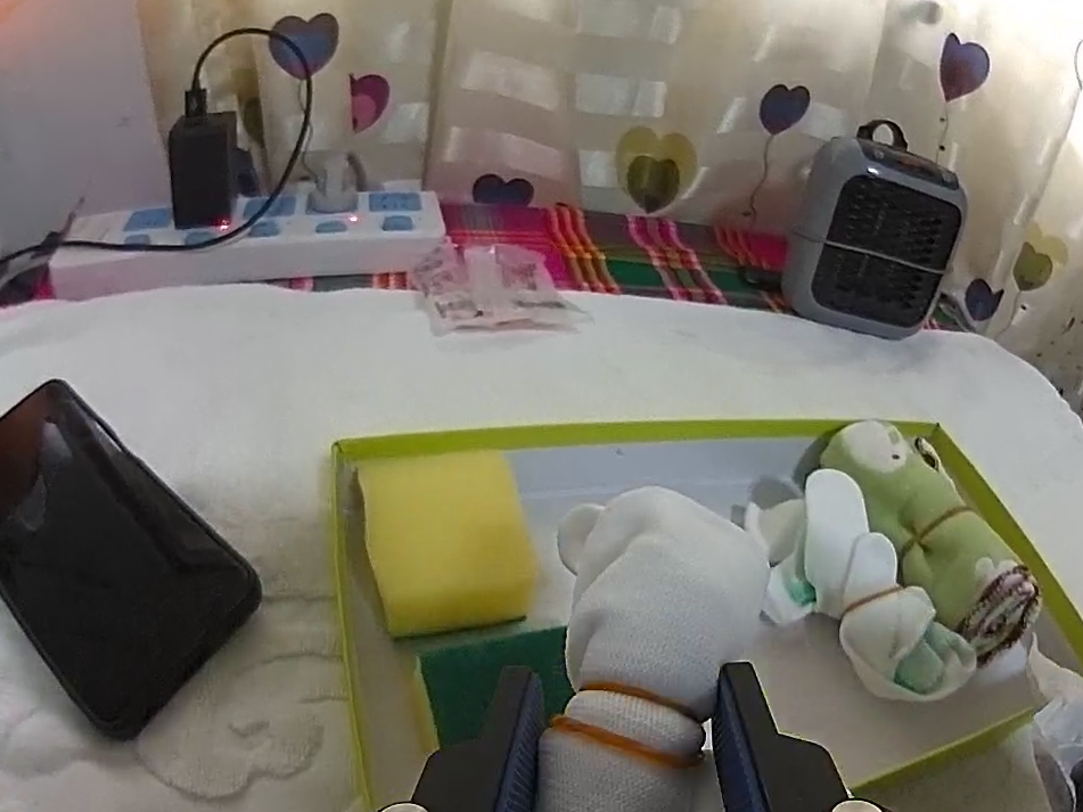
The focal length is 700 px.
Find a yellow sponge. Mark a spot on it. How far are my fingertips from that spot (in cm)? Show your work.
Where the fingertips would meet: at (620, 686), depth ~ 13.1 cm
Yellow sponge: at (450, 549), depth ~ 20.6 cm
Forward = object depth - fingertip depth = 20.6 - 13.1 = 7.5 cm
Right of the fingertips ~ -5.1 cm
Down from the fingertips ~ -2.1 cm
Total distance = sqrt(forward**2 + right**2 + down**2) = sqrt(7.5**2 + (-5.1)**2 + (-2.1)**2) = 9.3 cm
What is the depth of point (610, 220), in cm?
50.9
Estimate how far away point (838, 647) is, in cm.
25.1
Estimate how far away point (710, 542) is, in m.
0.128
